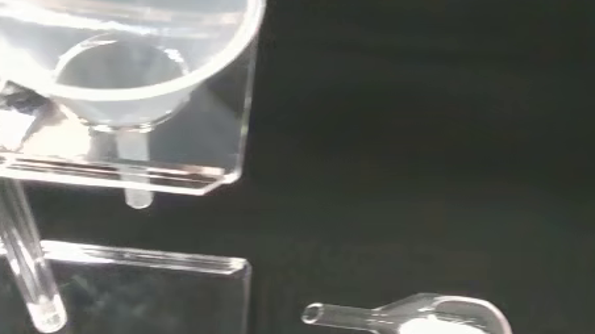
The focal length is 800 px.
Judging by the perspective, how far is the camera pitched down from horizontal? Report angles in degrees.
50
